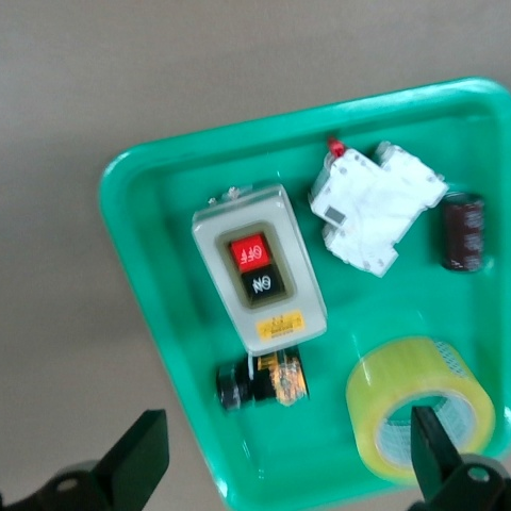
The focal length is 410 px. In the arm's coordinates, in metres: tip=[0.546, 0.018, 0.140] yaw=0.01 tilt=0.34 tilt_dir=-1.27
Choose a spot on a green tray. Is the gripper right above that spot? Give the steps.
Green tray: pixel (277, 458)
Spot straight below the gripper: (283, 297)
Gap right in the image ≈ -0.015 m
Gap up in the image ≈ -0.196 m
Image right, in the arm's axes = (cos(yaw), sin(yaw)) = (cos(0.01), sin(0.01)) = (1.000, 0.010)
Image up, in the arm's axes = (-sin(yaw), cos(yaw)) = (-0.010, 1.000)
Move = gap right × image right + gap up × image up = -0.015 × (1.000, 0.010) + (-0.196) × (-0.010, 1.000) = (-0.013, -0.196) m
Goal = tip + move = (0.546, 0.018) + (-0.013, -0.196) = (0.533, -0.178) m
Distance to move = √((-0.013)² + (-0.196)²) = 0.196 m
Lined up (within 0.02 m)? 0.196 ≥ 0.02, so no
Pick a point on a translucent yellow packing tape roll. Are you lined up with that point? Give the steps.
Translucent yellow packing tape roll: pixel (410, 372)
Spot straight below the gripper: (283, 297)
Gap right in the image ≈ 0.091 m
Gap up in the image ≈ -0.079 m
Image right, in the arm's axes = (cos(yaw), sin(yaw)) = (cos(0.01), sin(0.01)) = (1.000, 0.010)
Image up, in the arm's axes = (-sin(yaw), cos(yaw)) = (-0.010, 1.000)
Move = gap right × image right + gap up × image up = 0.091 × (1.000, 0.010) + (-0.079) × (-0.010, 1.000) = (0.092, -0.078) m
Goal = tip + move = (0.546, 0.018) + (0.092, -0.078) = (0.638, -0.060) m
Distance to move = √(0.092² + (-0.078)²) = 0.121 m
Lined up (within 0.02 m)? 0.121 ≥ 0.02, so no
